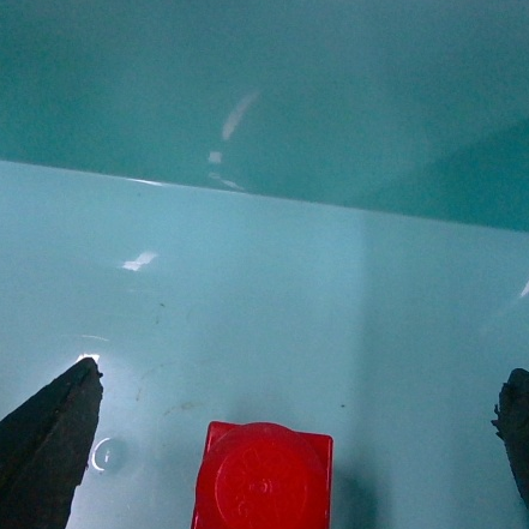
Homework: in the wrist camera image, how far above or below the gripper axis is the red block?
13 mm down
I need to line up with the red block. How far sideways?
8 mm left
